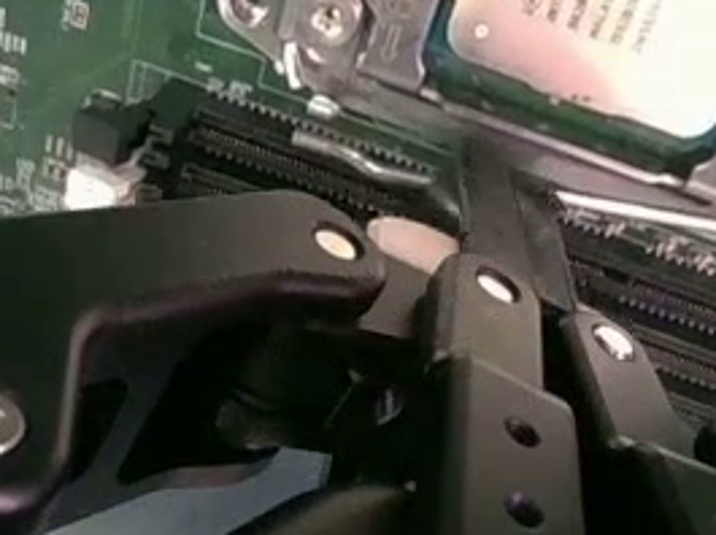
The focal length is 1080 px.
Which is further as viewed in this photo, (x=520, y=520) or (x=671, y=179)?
(x=671, y=179)

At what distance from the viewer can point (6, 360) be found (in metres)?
0.08

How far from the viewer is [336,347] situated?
11.1 centimetres

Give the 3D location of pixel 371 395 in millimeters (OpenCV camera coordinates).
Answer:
(2, 14, 117)

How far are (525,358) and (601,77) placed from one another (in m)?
0.05

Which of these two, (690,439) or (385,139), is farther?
(385,139)

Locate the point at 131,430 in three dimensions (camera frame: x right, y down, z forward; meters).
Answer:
(-0.021, 0.015, 0.100)

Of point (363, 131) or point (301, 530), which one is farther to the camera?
point (363, 131)

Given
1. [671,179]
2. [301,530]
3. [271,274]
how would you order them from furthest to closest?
[671,179], [271,274], [301,530]

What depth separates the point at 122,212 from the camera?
0.332ft

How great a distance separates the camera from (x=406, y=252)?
5.16 inches

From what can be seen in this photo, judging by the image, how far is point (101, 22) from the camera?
16.4 centimetres

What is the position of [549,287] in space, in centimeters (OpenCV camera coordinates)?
(2.4, 0.3, 13.2)

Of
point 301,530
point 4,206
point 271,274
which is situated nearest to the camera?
point 301,530

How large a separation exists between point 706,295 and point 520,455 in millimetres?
84

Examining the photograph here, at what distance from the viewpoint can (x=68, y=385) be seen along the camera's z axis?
0.08 metres

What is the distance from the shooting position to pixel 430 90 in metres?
0.15

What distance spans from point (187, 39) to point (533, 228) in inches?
2.36

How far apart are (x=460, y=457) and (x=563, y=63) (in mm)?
73

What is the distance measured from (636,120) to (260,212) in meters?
0.06

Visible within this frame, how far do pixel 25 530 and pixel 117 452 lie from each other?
0.03m

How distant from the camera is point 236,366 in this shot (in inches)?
4.26

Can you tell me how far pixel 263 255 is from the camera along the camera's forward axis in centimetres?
10.6
